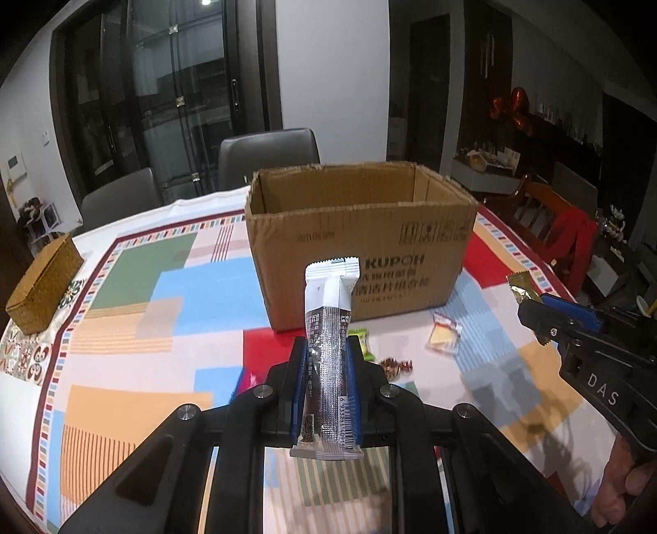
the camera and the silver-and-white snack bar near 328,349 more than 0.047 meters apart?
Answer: yes
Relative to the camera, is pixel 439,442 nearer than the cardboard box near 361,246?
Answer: yes
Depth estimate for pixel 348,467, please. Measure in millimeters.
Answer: around 182 millimeters
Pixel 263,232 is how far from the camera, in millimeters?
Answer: around 204 millimeters
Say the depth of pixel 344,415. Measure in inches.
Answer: around 3.6 inches
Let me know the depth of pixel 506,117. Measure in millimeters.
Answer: around 1679 millimeters
